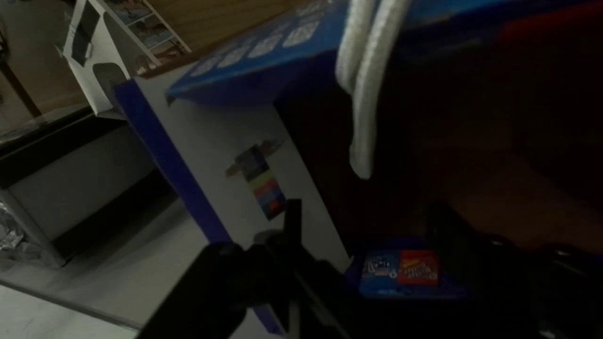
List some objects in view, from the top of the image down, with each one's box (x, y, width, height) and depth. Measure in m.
- white cardboard box: [62, 0, 128, 119]; 0.389 m
- white cardboard box: [116, 65, 233, 207]; 0.167 m
- red snack packet: [398, 250, 41, 36]; 0.220 m
- blue snack packet: [359, 250, 41, 46]; 0.224 m

